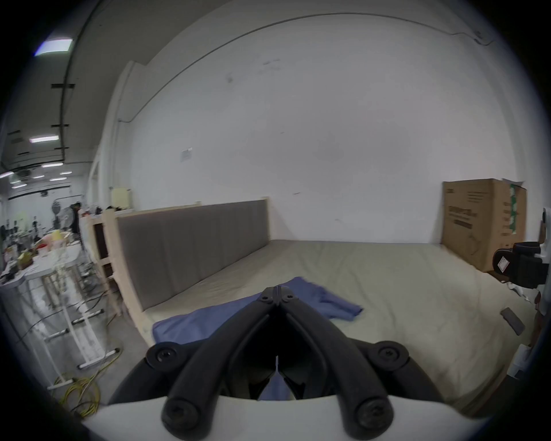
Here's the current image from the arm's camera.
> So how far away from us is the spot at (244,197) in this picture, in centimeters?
Estimated at 150.3 centimeters.
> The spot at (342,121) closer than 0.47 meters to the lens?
No.
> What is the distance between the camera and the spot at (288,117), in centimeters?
Looks like 123.4 centimeters.
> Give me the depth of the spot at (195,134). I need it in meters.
About 1.630 meters from the camera.
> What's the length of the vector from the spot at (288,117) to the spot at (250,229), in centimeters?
My estimate is 100.2 centimeters.
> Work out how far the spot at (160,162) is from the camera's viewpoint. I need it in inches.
Somewhere near 77.4 inches.
